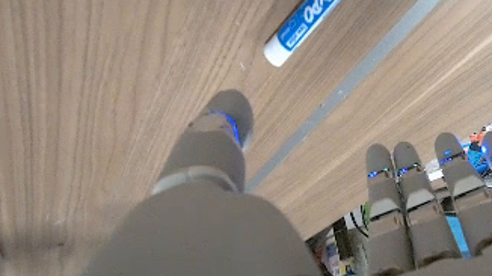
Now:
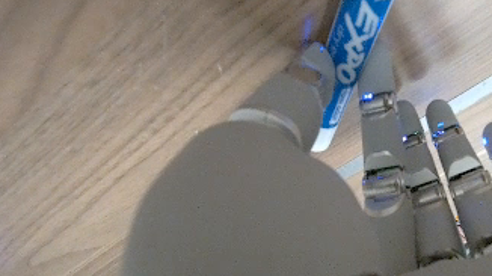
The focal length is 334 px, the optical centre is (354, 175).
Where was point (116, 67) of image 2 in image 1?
[189, 91]
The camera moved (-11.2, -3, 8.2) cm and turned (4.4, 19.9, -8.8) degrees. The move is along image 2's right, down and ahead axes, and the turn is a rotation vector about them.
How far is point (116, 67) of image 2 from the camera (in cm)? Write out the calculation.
Match in image 1: (189, 91)
Lens distortion: small, but non-square pixels can throw off triangulation
Depth ~ 12.3 cm
